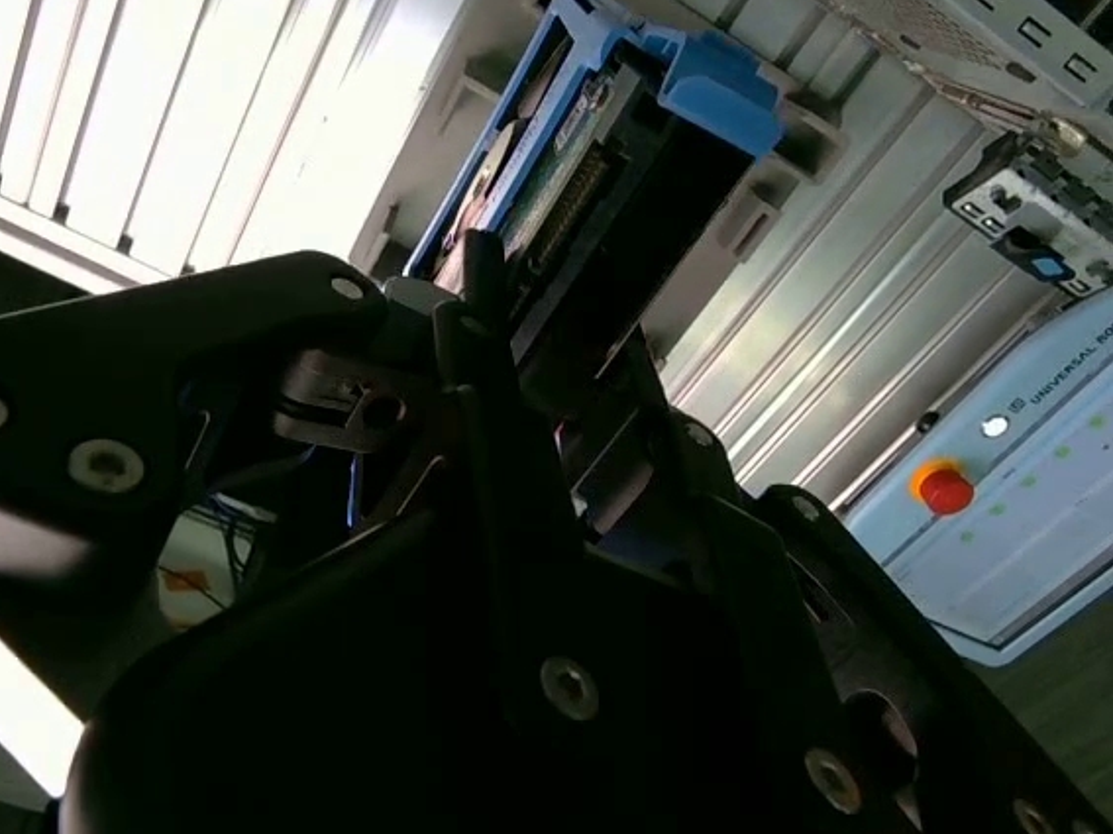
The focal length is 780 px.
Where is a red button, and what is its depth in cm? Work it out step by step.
Location: (945, 491)
Edge pixels: (930, 508), (963, 474)
Span in pixels = sqrt((963 - 930)**2 + (508 - 474)**2) = 47 px
Actual span ~ 2.9 cm
Depth = focal length * actual span / span in pixels = 780 * 2.9 / 47 = 48.1 cm
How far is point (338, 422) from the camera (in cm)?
10.9
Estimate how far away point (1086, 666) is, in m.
1.966
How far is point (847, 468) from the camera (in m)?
0.551
